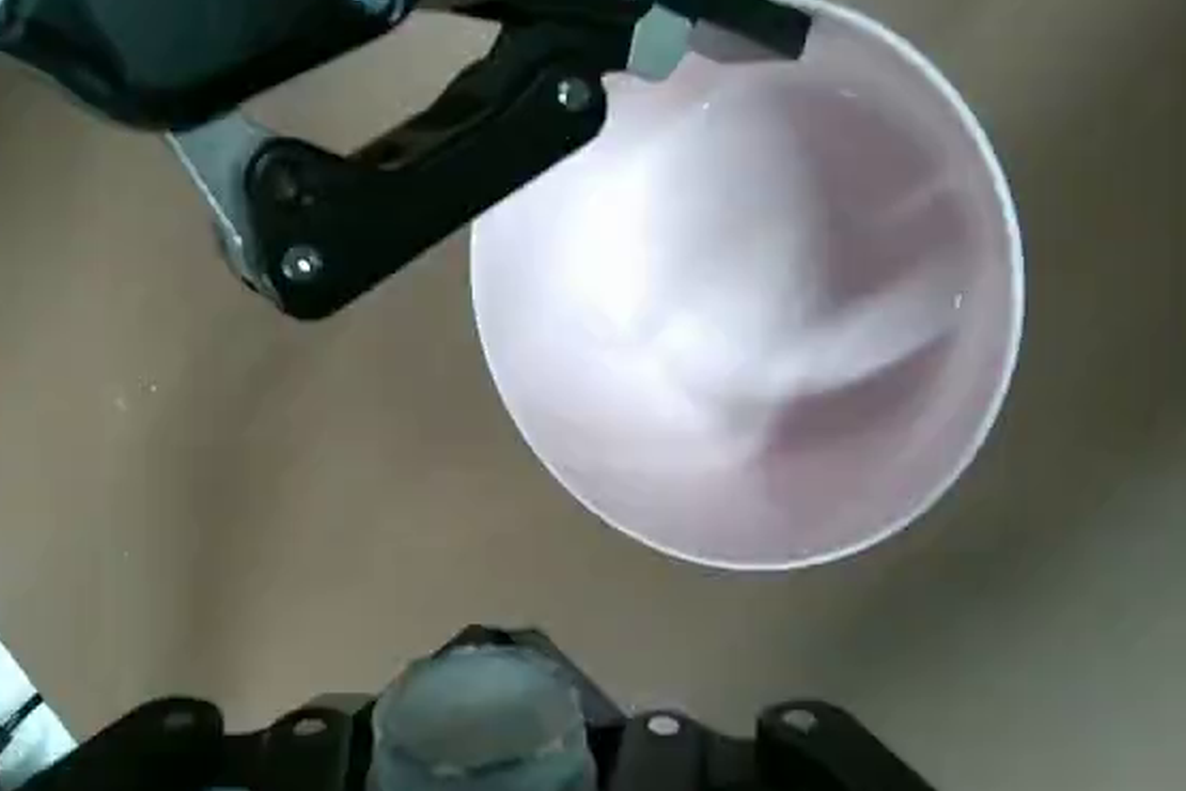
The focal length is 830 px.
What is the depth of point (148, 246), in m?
0.470
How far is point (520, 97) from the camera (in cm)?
12.4
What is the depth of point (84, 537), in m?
0.488
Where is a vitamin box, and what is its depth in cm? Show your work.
Location: (477, 717)
Opposite edges: (372, 764), (595, 764)
Size in pixels = 595 - 372 = 223 px
Real size ~ 2.6 cm
Depth = focal length * real size / size in pixels = 830 * 2.6 / 223 = 9.7 cm
